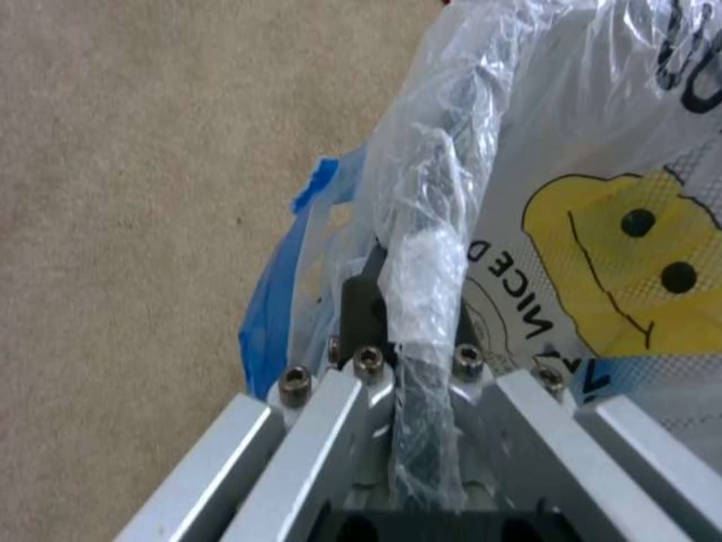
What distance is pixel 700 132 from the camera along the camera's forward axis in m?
0.157

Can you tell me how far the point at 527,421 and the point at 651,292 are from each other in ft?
0.553

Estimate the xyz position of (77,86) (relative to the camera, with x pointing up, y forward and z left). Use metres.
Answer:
(0.143, 0.364, 0.291)

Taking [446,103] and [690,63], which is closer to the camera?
[446,103]

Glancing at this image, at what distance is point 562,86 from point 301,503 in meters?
0.161

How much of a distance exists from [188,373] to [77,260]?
0.125 metres

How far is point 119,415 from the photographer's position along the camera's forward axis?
1.046 feet

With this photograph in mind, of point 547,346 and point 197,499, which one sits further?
point 547,346

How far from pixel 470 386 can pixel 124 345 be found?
344 millimetres

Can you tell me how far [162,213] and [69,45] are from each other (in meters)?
0.161

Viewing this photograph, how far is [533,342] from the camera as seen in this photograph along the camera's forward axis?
0.250 meters

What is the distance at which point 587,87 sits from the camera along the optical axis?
155mm

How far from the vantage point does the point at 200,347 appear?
36.4 centimetres

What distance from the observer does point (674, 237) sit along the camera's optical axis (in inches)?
7.12

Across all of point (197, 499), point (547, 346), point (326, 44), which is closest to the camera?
point (197, 499)

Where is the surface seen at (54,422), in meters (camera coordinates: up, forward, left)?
(-0.092, 0.296, 0.256)

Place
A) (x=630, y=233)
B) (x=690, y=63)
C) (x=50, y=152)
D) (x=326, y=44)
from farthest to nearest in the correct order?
(x=326, y=44), (x=50, y=152), (x=630, y=233), (x=690, y=63)

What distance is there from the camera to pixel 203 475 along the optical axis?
0.071 meters

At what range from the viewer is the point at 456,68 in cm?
11.9

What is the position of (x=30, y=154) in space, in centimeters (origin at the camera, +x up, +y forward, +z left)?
(8.3, 33.1, 30.8)

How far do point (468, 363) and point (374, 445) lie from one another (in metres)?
0.030

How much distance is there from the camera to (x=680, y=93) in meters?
0.153

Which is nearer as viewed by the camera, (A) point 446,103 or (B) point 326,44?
(A) point 446,103
